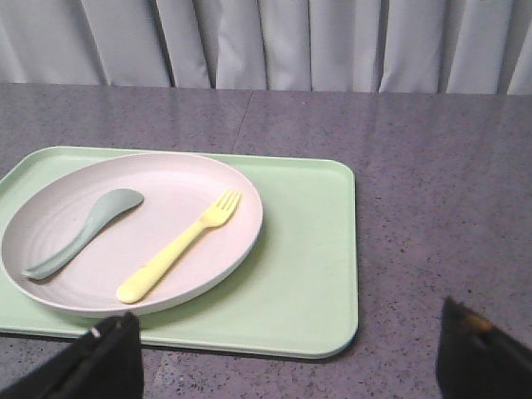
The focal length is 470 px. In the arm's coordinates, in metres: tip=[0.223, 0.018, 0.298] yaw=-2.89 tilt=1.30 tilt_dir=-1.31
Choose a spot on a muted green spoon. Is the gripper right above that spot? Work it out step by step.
Muted green spoon: pixel (112, 204)
Spot straight below the gripper: below the picture
Gap right in the picture ≈ -0.174 m
Gap up in the picture ≈ 0.307 m
Picture right, in the arm's axes = (cos(yaw), sin(yaw)) = (cos(-2.89), sin(-2.89)) = (-0.969, -0.249)
Picture up, in the arm's axes = (-sin(yaw), cos(yaw)) = (0.249, -0.969)
Move = gap right × picture right + gap up × picture up = -0.174 × (-0.969, -0.249) + 0.307 × (0.249, -0.969) = (0.245, -0.254) m
Goal = tip + move = (0.223, 0.018) + (0.245, -0.254) = (0.468, -0.236) m
Distance to move = √(0.245² + (-0.254)²) = 0.353 m
Lined up (within 0.02 m)? 0.353 ≥ 0.02, so no
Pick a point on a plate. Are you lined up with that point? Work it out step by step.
Plate: pixel (178, 183)
Spot straight below the gripper: below the picture
Gap right in the picture ≈ -0.119 m
Gap up in the picture ≈ 0.356 m
Picture right, in the arm's axes = (cos(yaw), sin(yaw)) = (cos(-2.89), sin(-2.89)) = (-0.969, -0.249)
Picture up, in the arm's axes = (-sin(yaw), cos(yaw)) = (0.249, -0.969)
Move = gap right × picture right + gap up × picture up = -0.119 × (-0.969, -0.249) + 0.356 × (0.249, -0.969) = (0.204, -0.315) m
Goal = tip + move = (0.223, 0.018) + (0.204, -0.315) = (0.427, -0.297) m
Distance to move = √(0.204² + (-0.315)²) = 0.375 m
Lined up (within 0.02 m)? 0.375 ≥ 0.02, so no
